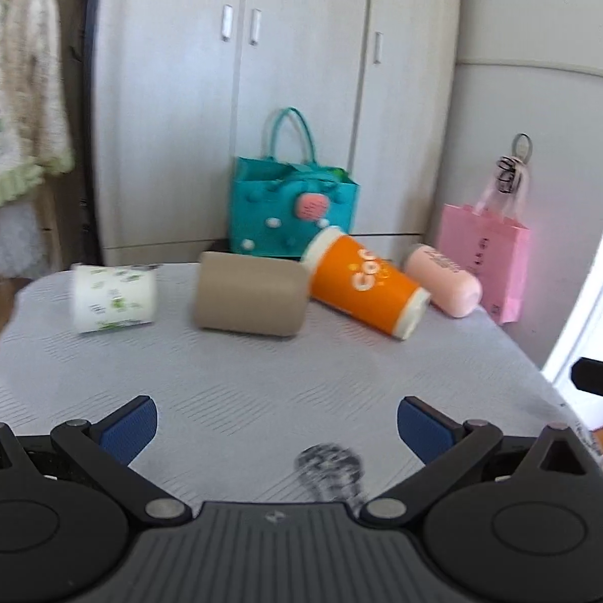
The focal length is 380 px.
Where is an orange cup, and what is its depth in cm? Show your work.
Pixel: (350, 278)
Edges: (306, 249), (417, 324)
Size in the image = √((417 - 306)² + (324 - 249)²) = 134 px
Physical size ≈ 14.5 cm
Depth = focal length · physical size / size in the image = 380 · 14.5 / 134 = 41.1 cm
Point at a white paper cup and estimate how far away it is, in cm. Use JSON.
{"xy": [110, 297], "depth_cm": 33.2}
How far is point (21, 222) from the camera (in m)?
0.800
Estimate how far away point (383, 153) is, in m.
1.040
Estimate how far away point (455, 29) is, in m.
0.849
